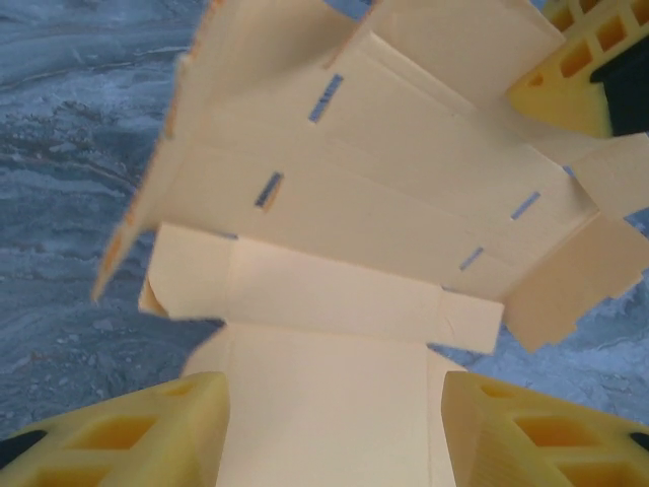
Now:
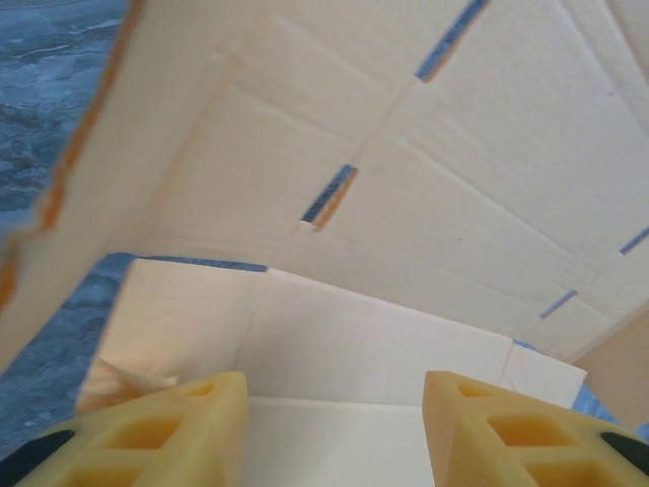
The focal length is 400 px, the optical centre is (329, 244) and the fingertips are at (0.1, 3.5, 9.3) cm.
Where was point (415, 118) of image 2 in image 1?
[364, 73]
